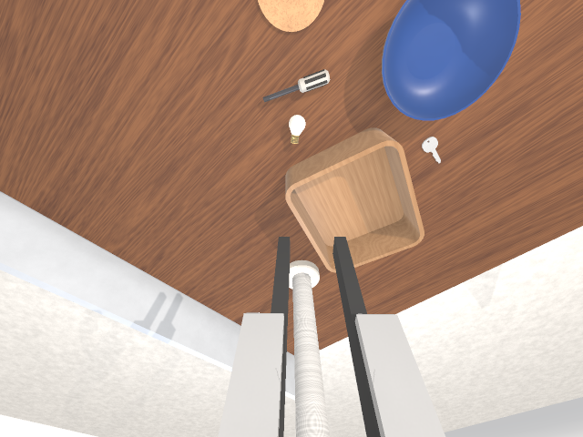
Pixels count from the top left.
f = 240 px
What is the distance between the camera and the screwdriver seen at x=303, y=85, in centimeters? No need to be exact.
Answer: 36 centimeters
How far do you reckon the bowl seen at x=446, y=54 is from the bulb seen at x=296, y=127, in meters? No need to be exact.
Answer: 0.24 meters
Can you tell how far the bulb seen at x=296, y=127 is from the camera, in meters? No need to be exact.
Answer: 0.39 meters
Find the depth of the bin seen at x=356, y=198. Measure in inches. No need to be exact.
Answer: 19 inches
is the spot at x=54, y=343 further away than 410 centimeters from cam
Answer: no
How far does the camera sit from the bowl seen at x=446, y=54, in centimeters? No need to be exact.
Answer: 35 centimeters
